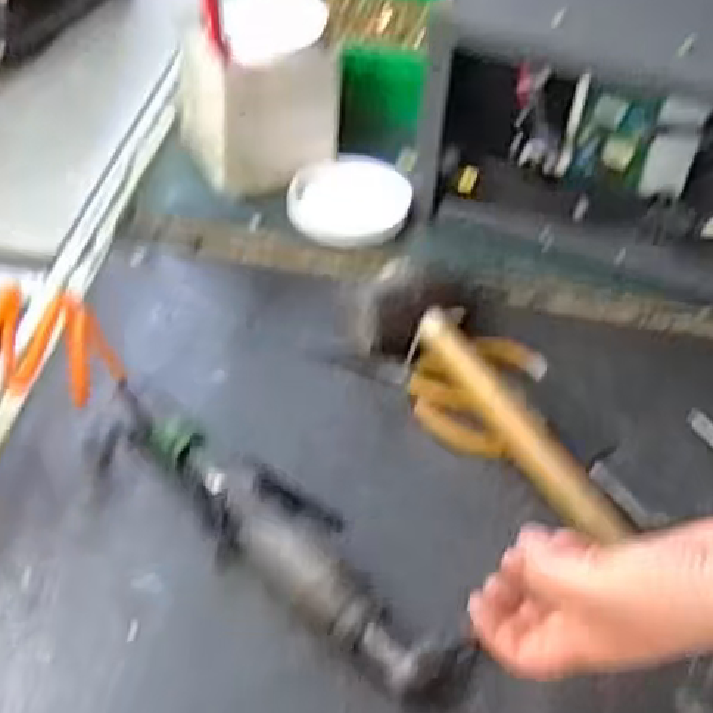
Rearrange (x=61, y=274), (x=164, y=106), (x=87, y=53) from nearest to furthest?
(x=61, y=274), (x=164, y=106), (x=87, y=53)

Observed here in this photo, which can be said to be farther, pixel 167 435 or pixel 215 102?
pixel 215 102

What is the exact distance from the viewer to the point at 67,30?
3.602 feet

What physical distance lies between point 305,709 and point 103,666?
4.58 inches

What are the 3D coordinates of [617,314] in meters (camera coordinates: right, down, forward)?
(0.209, -0.033, 0.793)

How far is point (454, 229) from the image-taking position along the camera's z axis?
83.3 centimetres

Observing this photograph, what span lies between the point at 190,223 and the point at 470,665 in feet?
1.485

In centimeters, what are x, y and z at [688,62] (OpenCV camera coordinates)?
(25.4, -22.1, 77.8)

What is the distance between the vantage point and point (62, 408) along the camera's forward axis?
67.9 centimetres

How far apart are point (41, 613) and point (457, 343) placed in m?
0.323

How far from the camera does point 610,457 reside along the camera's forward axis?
681 millimetres

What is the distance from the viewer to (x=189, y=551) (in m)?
0.606

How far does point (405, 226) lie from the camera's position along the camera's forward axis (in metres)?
0.835

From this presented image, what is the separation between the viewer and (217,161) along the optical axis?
0.840 metres

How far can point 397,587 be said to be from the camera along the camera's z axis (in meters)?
0.591

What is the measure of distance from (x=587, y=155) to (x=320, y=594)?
0.449m

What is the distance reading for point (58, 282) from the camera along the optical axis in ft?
2.607

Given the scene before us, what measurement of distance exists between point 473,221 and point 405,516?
300 mm

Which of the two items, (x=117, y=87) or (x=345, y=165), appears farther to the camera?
(x=117, y=87)

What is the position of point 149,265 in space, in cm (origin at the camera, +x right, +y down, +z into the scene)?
(-16.4, -7.0, 80.7)

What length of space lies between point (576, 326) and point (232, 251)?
0.282m

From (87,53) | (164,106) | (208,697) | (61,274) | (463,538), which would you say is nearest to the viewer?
(208,697)

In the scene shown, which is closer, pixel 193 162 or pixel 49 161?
pixel 193 162
